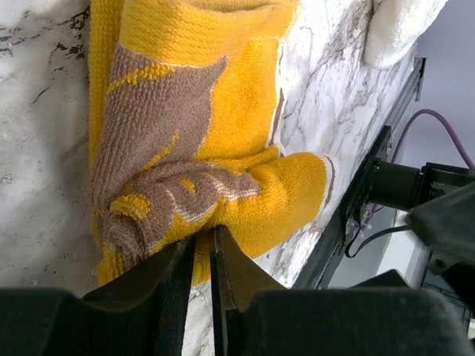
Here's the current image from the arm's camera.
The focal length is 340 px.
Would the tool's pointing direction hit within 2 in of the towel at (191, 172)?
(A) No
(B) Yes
(B)

